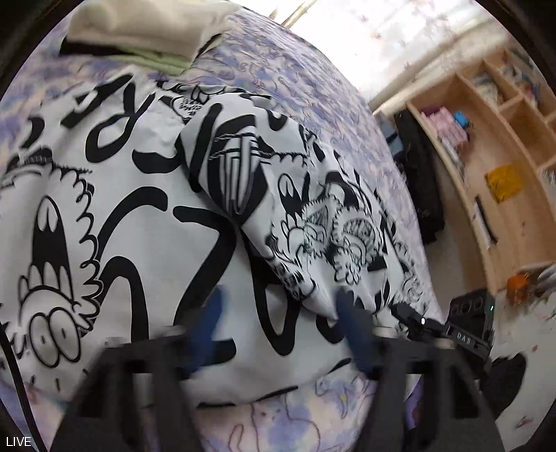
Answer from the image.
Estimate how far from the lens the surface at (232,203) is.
Roughly 13.5 cm.
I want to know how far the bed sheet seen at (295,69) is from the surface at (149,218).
Roughly 55.9 cm.
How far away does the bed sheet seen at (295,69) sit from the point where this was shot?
Roughly 44.9 cm.
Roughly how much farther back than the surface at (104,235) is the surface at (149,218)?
Roughly 2.3 cm.
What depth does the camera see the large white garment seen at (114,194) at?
Roughly 11.3 cm.
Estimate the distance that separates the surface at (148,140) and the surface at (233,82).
Roughly 21.2 cm.
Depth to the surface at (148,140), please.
Roughly 14.2 cm.
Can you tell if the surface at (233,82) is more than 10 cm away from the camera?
Yes.
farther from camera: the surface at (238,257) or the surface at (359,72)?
The surface at (359,72).
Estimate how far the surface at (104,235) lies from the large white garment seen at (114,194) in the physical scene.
Roughly 3.1 cm.
